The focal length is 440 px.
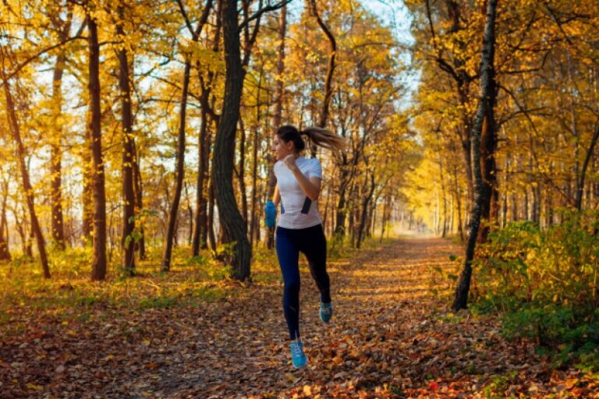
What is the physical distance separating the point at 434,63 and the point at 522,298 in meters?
12.0

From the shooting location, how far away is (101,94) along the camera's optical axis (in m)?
14.0

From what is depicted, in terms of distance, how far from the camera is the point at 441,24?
44.5 feet

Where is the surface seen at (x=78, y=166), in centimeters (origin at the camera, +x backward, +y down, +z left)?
(-1598, -120, 801)

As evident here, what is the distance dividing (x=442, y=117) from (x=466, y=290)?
25.7ft

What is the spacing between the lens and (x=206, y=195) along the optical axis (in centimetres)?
1741

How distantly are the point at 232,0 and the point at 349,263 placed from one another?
37.1 ft

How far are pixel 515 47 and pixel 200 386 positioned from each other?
959 cm

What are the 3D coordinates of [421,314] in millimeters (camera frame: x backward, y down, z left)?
(-7434, 1939, -2057)

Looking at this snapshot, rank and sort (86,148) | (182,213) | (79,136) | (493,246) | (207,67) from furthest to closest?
(182,213)
(79,136)
(86,148)
(207,67)
(493,246)

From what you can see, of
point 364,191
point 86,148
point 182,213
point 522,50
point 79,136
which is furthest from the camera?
point 182,213

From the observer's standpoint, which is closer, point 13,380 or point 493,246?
point 13,380

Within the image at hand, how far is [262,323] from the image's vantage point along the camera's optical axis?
26.0 ft

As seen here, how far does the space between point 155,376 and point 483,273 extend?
16.1 feet

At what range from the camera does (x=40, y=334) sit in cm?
613

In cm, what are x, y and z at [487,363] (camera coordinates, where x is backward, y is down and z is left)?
(-457, 170, -195)

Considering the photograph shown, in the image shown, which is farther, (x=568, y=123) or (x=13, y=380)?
(x=568, y=123)

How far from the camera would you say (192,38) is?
1287 cm

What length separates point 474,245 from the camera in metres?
7.11

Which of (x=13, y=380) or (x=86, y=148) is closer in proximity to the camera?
(x=13, y=380)

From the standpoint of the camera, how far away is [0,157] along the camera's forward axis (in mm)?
13273

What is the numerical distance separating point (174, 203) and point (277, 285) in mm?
4447

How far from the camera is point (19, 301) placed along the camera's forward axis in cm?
893
